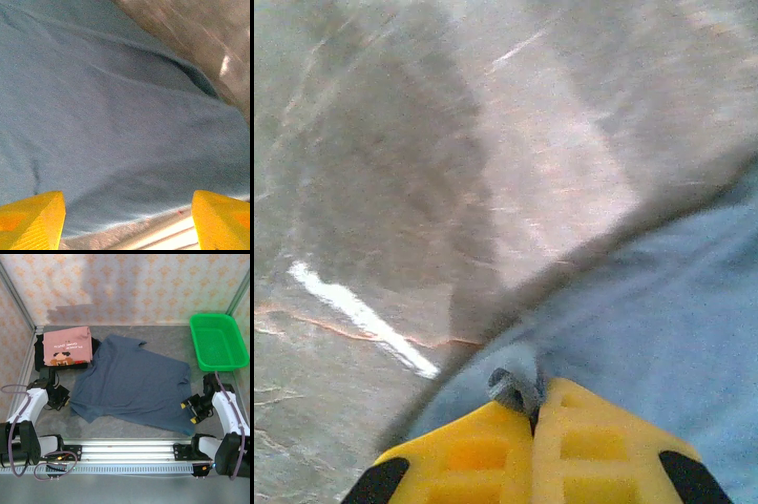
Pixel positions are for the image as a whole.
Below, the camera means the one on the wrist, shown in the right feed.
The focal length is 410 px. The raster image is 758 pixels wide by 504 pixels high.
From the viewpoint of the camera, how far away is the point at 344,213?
10.7cm

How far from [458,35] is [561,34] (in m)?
0.026

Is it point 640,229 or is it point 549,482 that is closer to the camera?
point 549,482

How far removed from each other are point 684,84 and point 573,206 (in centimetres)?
4.7

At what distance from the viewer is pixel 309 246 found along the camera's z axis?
108 millimetres

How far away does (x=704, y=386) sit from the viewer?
0.166 meters

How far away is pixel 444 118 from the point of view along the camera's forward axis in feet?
0.339

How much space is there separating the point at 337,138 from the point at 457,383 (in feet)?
0.272

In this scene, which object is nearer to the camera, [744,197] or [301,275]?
[301,275]

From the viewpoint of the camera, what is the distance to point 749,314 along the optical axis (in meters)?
0.157

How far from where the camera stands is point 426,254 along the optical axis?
4.59 inches

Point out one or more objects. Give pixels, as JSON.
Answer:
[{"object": "blue hem", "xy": [512, 387]}]

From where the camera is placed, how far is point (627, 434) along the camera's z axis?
0.223 feet

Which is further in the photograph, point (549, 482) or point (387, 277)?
point (387, 277)

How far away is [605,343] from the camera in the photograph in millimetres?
146

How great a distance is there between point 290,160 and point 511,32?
60 mm

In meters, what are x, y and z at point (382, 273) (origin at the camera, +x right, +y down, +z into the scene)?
(-0.034, 0.006, 0.116)

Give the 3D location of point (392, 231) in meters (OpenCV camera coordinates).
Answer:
(-0.030, -0.005, 0.112)
